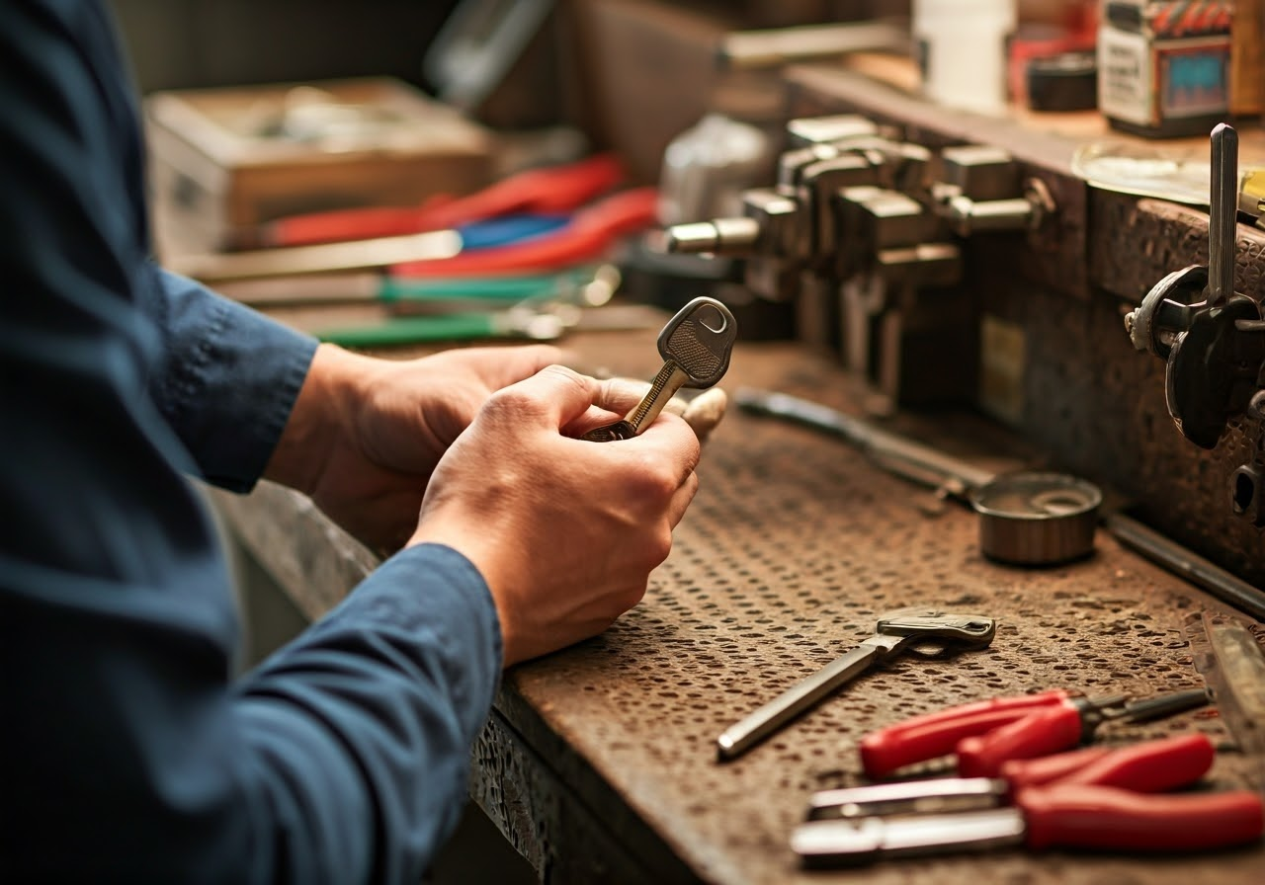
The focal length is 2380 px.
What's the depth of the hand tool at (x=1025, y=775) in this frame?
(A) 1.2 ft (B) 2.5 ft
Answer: (B) 2.5 ft
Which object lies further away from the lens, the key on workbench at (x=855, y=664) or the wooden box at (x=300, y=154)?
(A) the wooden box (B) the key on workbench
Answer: (A) the wooden box
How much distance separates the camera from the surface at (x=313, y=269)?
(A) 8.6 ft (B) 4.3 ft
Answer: (B) 4.3 ft
